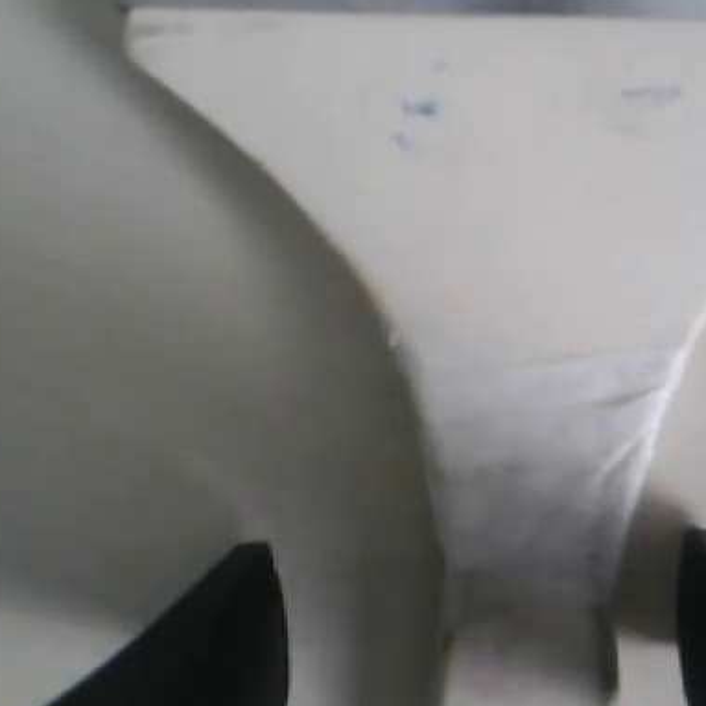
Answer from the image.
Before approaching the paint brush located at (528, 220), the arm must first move 0 centimetres right and 5 centimetres up.
